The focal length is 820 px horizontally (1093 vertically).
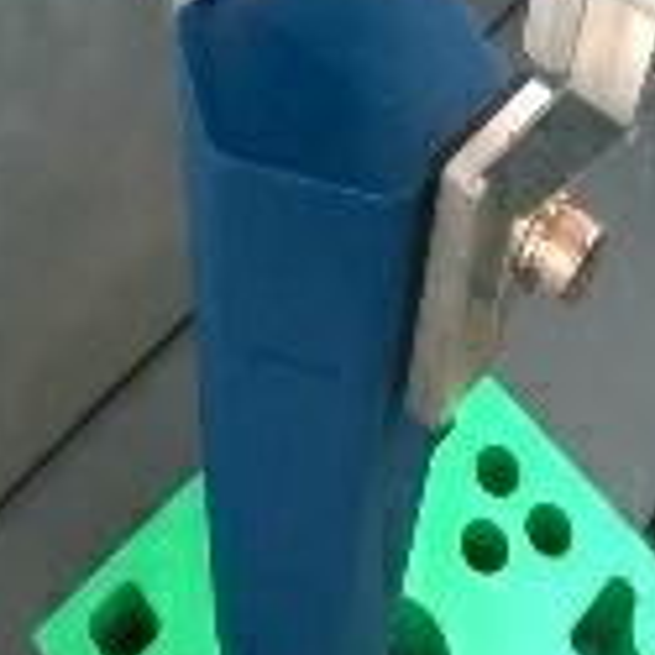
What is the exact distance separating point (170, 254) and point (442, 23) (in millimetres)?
359

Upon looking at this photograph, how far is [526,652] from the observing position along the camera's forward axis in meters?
0.359

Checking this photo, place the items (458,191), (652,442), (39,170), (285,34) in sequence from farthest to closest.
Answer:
(652,442) → (39,170) → (285,34) → (458,191)

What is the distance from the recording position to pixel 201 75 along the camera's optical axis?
0.425 ft

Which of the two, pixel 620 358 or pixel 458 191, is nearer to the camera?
pixel 458 191

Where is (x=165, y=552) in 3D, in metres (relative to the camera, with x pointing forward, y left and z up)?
(0.373, 0.076, -0.079)

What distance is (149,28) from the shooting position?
1.561 ft

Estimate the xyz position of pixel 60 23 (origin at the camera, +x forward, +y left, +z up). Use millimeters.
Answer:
(447, 144, 122)

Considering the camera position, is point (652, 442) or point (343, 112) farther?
point (652, 442)

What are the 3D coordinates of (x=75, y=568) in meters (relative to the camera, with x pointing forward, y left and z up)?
(0.421, 0.133, -0.095)

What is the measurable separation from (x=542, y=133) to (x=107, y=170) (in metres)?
0.384

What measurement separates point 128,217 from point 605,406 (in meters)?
0.287

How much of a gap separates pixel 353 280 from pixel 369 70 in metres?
0.026

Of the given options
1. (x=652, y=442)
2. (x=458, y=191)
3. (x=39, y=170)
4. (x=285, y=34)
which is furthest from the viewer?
(x=652, y=442)

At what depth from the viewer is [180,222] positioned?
48.7cm

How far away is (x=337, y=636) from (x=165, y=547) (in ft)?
0.684

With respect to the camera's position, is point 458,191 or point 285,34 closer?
point 458,191

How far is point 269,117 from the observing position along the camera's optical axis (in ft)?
0.411

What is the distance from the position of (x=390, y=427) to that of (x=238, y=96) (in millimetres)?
51

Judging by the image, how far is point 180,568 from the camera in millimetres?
371

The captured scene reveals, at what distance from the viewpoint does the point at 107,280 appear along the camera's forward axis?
0.462 metres

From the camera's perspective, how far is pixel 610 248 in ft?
1.777

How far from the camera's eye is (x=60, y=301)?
1.463ft
